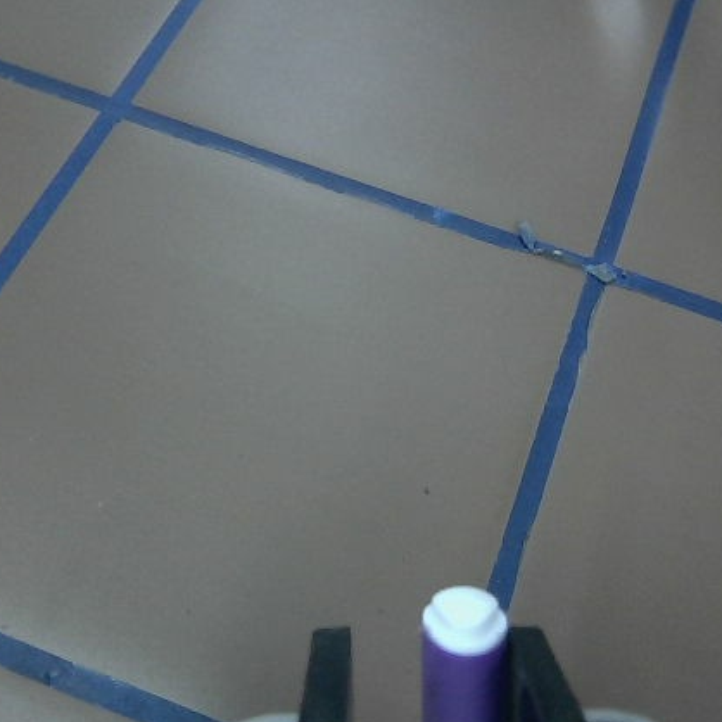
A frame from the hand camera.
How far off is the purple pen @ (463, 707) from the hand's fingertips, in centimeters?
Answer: 1.3cm
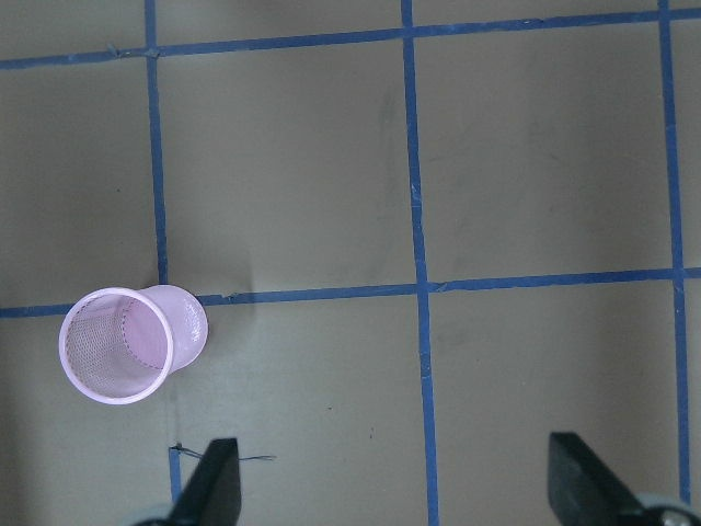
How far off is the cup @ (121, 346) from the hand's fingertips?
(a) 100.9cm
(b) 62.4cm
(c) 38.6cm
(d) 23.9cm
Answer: c
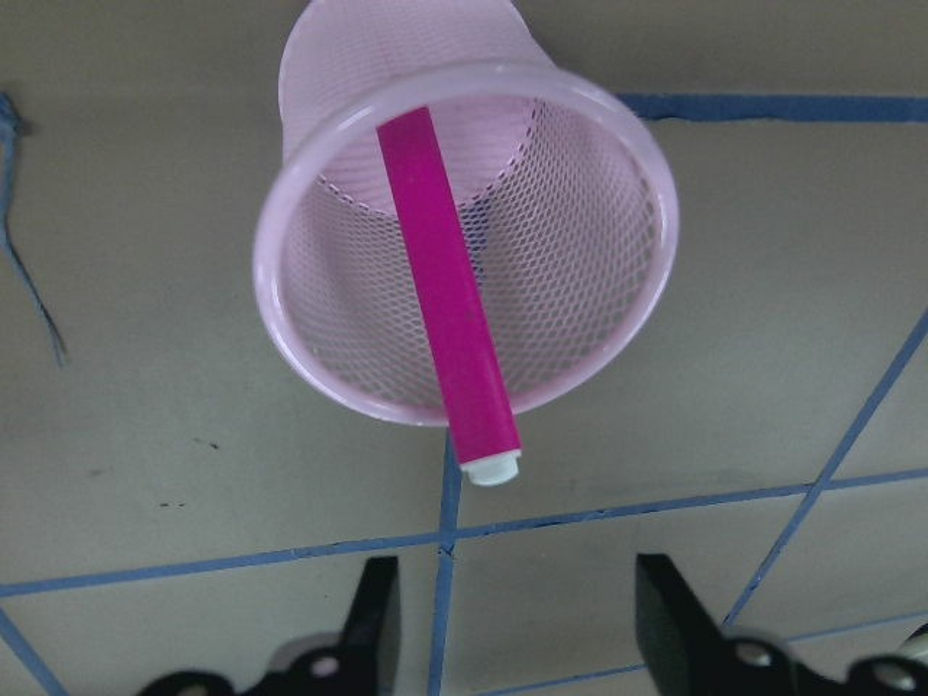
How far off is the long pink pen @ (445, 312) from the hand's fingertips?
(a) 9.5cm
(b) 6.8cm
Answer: b
